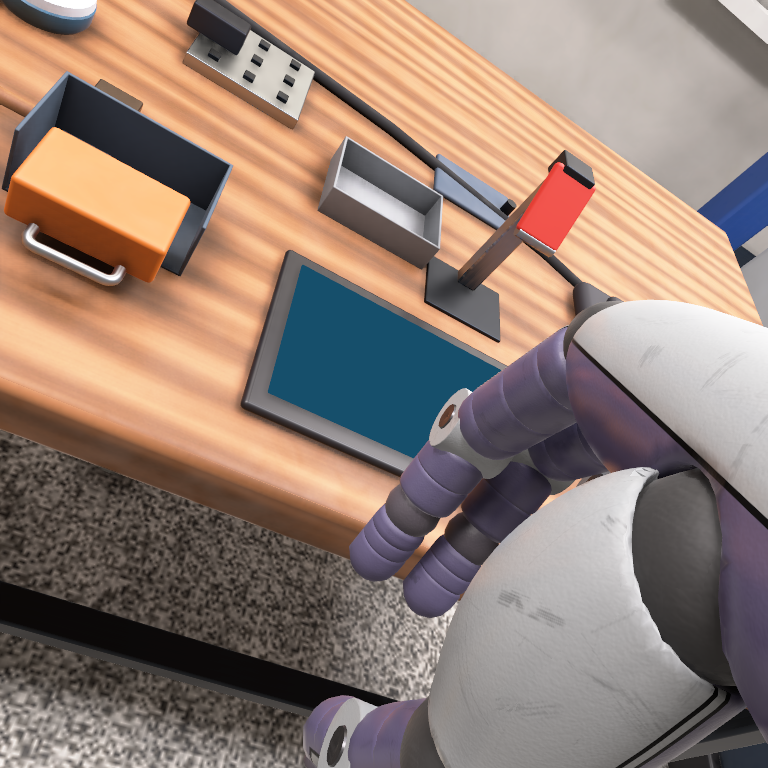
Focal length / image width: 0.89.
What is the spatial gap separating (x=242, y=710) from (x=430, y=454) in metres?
1.152

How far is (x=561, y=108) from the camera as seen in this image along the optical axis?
3270 mm

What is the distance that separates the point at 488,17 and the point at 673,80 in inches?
35.19

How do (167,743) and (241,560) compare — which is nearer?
(167,743)

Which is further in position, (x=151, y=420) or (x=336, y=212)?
(x=336, y=212)

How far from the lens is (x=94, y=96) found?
54.1cm

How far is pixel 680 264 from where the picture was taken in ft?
3.917

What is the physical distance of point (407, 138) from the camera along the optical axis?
875 mm

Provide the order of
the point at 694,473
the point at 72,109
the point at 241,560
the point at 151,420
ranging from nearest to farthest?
the point at 694,473 < the point at 151,420 < the point at 72,109 < the point at 241,560

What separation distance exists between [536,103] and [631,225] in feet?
0.938

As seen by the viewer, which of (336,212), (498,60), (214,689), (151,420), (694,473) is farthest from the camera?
(498,60)

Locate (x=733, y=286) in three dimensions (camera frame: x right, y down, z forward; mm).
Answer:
(649, -181, 1282)

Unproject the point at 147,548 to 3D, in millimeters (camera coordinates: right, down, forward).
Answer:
(-420, 292, 1228)

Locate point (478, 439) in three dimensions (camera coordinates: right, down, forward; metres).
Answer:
(0.022, 0.013, 0.164)

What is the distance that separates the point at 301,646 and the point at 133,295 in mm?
943

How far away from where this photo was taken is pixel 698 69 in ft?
10.114

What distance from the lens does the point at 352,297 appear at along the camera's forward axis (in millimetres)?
641

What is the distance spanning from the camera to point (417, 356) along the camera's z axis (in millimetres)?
646

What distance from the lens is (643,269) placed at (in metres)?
1.092

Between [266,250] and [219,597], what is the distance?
823mm

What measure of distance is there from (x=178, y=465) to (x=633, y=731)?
1.437ft

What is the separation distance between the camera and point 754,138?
3294 mm

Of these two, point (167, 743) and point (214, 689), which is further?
point (167, 743)
